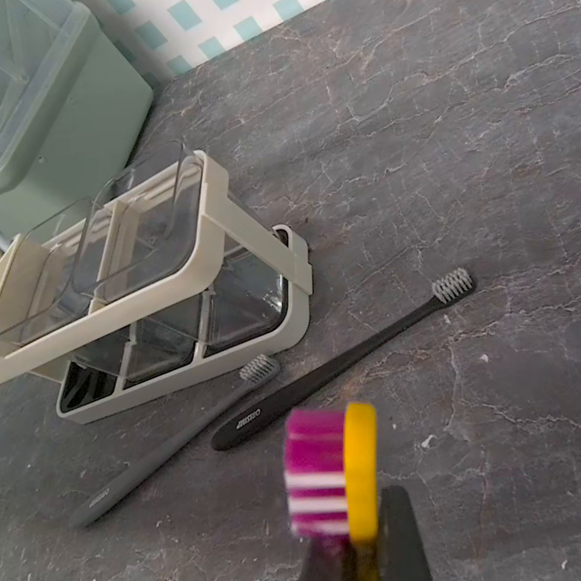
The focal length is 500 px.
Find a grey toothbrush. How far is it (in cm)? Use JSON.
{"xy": [263, 369], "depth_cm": 31.2}
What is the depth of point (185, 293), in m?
0.26
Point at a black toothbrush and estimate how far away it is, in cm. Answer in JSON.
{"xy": [452, 287], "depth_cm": 26.6}
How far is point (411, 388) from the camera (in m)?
0.27
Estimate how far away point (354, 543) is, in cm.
8.7
